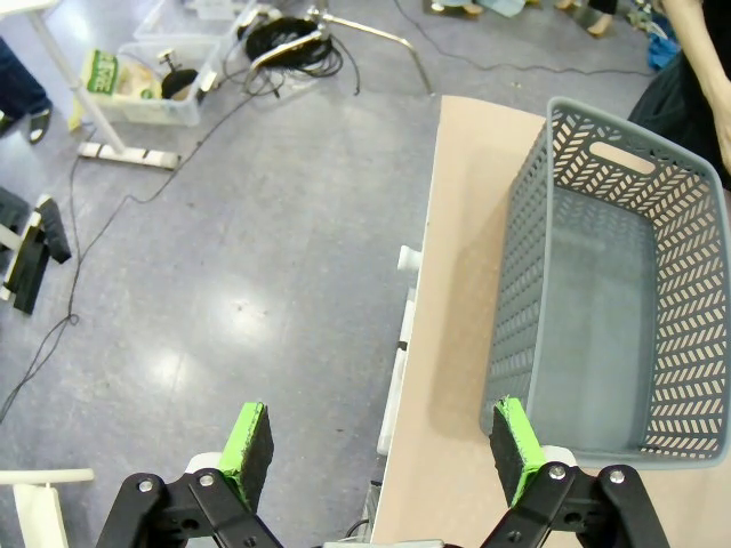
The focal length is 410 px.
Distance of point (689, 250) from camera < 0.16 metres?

nope

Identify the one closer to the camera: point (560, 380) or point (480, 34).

point (560, 380)

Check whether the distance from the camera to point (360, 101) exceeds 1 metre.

yep

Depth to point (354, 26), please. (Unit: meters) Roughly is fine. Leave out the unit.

1.4

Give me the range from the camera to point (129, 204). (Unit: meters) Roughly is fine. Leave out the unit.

1.3

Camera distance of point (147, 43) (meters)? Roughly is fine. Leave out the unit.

1.4

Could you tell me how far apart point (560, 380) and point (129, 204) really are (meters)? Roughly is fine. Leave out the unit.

1.5

